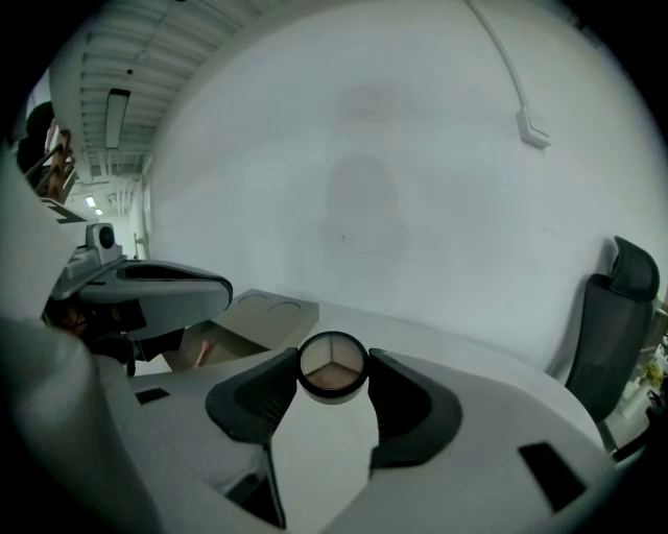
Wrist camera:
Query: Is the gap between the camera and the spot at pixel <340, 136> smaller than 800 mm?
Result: Yes
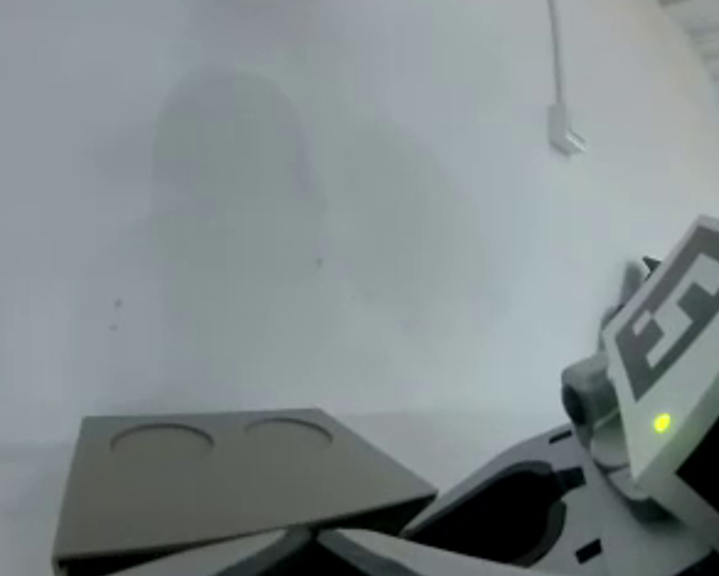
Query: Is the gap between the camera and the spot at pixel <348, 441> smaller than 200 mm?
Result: No
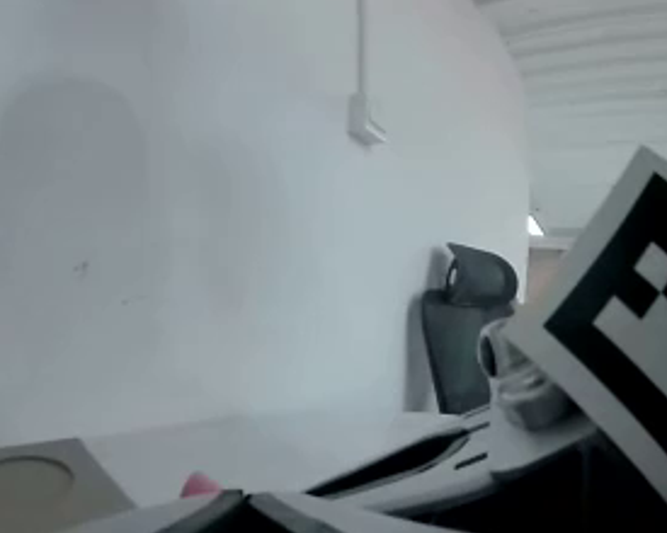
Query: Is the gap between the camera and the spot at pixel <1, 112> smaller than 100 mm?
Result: No
